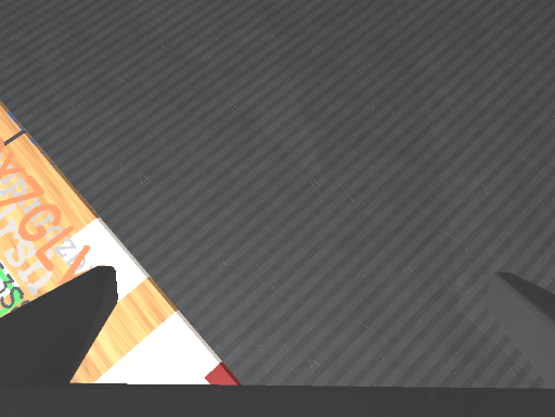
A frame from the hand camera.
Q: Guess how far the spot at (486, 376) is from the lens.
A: 90.0 cm
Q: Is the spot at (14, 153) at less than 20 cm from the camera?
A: nope
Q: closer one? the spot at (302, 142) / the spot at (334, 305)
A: the spot at (334, 305)
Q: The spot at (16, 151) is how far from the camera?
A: 32.7 cm
